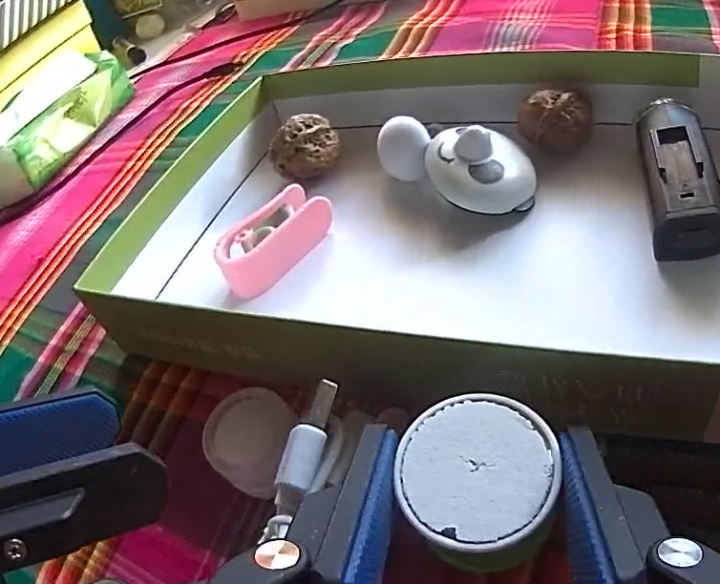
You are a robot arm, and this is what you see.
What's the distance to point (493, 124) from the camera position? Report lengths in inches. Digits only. 10
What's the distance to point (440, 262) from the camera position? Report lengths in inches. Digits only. 8
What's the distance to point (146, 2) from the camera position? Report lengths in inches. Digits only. 23
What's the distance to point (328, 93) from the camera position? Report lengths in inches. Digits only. 11
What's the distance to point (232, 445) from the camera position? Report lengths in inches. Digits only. 6
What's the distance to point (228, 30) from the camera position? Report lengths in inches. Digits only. 20
